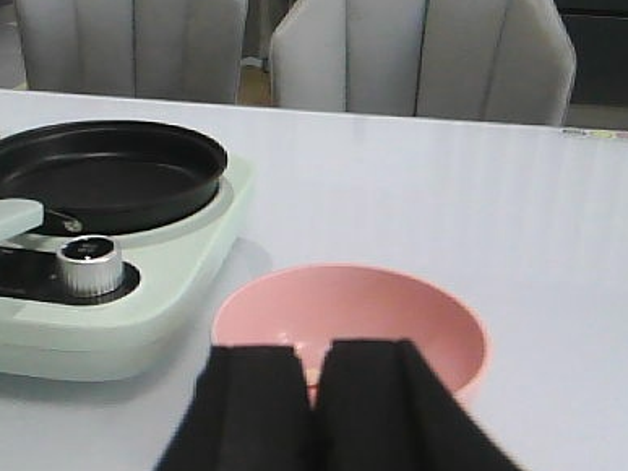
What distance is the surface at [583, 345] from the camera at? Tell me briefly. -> The distance from the camera to the surface at [583, 345] is 49.7 cm.
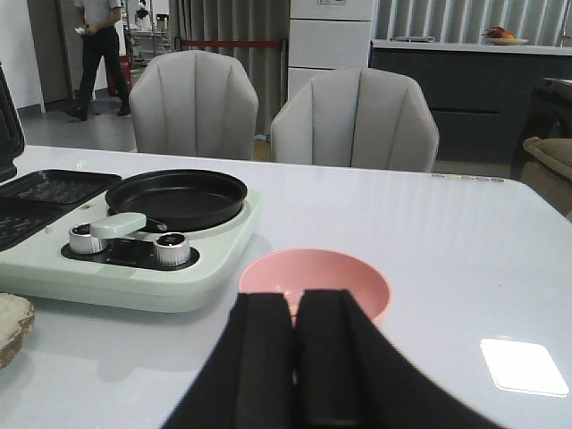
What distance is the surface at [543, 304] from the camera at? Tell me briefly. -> The distance from the camera to the surface at [543, 304] is 47.4 cm.
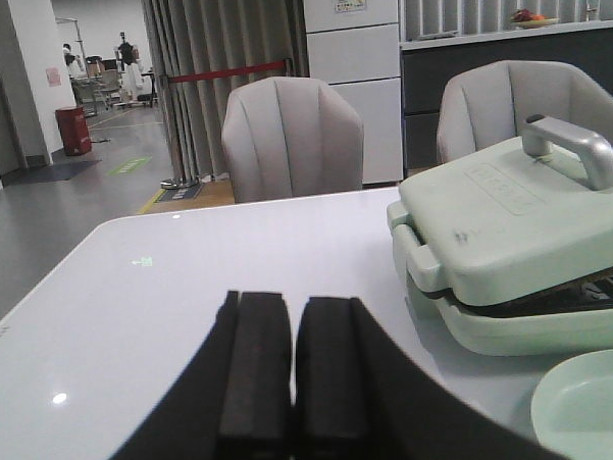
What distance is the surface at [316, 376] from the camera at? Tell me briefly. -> The distance from the camera to the surface at [316, 376] is 8.9 cm.
